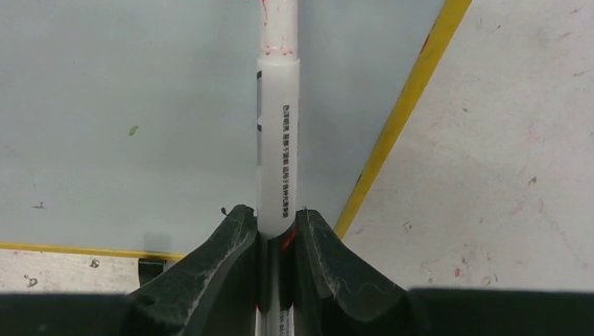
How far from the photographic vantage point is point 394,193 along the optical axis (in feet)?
0.923

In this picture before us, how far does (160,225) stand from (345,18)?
14.1 centimetres

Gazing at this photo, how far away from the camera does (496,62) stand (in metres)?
0.283

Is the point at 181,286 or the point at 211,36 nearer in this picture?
the point at 181,286

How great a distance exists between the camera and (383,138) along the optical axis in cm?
15.7

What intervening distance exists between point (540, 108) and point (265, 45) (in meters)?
0.248

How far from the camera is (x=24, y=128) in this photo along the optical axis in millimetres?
152

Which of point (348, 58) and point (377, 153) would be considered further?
point (377, 153)

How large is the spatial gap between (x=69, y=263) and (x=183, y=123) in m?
0.162

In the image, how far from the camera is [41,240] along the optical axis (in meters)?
0.225

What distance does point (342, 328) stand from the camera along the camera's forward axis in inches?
1.60

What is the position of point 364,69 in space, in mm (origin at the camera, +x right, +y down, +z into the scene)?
(19, -28, 130)

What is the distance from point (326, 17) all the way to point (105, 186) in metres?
0.119

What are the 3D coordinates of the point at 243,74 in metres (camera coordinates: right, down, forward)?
(-0.015, -0.027, 0.130)

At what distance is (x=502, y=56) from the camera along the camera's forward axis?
283 mm

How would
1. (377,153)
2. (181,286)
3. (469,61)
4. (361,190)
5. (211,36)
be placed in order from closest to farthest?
(181,286)
(211,36)
(377,153)
(361,190)
(469,61)

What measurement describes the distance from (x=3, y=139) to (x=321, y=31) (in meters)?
0.121

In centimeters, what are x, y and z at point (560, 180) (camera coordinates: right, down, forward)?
(16.9, 0.8, 29.4)

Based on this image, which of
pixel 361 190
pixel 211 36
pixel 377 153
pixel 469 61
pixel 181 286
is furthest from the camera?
pixel 469 61

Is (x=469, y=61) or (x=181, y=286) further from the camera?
(x=469, y=61)

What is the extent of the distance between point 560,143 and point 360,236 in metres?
0.142

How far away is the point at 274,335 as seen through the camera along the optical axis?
0.129 meters

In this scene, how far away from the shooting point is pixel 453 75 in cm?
28.0
